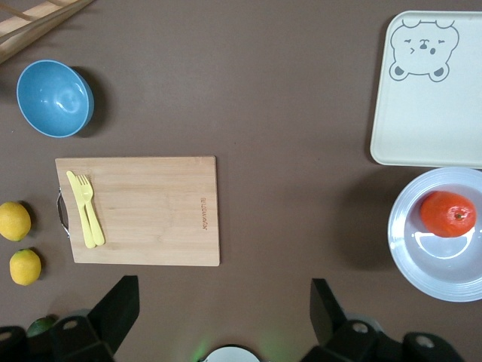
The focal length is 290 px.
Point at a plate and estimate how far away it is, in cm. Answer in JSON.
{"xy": [442, 267], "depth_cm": 59.9}
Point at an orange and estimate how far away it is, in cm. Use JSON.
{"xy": [447, 213], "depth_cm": 52.2}
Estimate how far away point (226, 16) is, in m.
0.517
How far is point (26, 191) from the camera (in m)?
0.625
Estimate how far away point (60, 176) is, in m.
0.601
